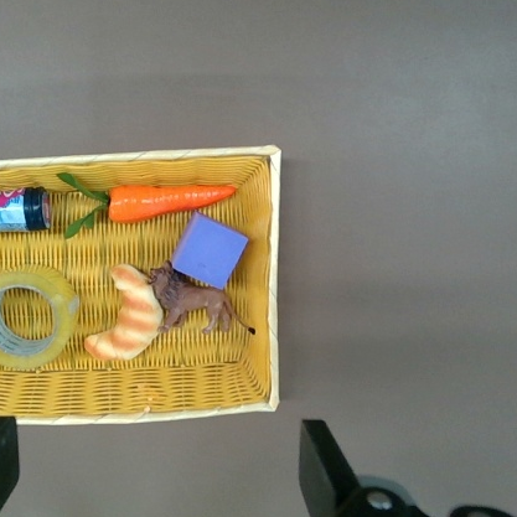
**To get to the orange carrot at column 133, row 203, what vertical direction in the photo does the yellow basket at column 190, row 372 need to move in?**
up

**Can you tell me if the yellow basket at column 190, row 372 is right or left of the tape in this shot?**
right

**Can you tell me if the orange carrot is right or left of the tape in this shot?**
right

